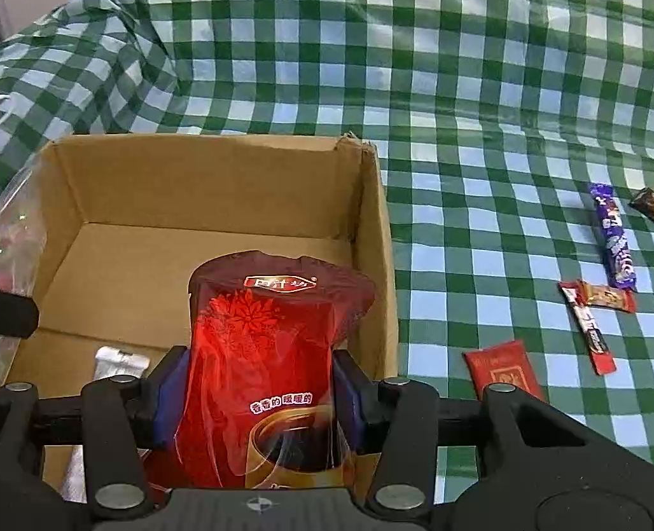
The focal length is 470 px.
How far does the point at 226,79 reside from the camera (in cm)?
61.0

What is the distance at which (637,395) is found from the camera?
33.8cm

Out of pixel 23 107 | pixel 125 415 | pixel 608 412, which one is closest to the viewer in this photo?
pixel 125 415

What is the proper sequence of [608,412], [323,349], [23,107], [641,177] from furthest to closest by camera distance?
1. [641,177]
2. [23,107]
3. [608,412]
4. [323,349]

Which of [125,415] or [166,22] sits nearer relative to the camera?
[125,415]

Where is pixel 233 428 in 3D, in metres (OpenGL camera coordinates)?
(-0.024, -0.043, -0.119)

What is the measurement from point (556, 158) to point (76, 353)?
0.577 meters

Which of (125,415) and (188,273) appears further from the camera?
(188,273)

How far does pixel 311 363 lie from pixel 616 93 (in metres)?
0.635

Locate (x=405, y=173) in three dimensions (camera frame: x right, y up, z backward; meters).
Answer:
(0.092, 0.105, -0.538)

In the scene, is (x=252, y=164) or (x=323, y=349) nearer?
(x=323, y=349)

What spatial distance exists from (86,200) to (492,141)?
47.8cm

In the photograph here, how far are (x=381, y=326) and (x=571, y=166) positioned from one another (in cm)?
44.3

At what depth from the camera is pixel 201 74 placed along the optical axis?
609 millimetres

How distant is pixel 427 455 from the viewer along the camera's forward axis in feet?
0.232

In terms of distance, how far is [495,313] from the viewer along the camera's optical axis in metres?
0.405

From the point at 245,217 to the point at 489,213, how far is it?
260 mm

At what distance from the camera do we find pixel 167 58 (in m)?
0.590

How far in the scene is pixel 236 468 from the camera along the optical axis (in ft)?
0.370

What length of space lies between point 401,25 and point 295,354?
533 mm

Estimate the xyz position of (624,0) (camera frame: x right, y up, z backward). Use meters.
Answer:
(0.415, 0.340, -0.472)

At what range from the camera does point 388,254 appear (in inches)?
10.78

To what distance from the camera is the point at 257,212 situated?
1.345 ft
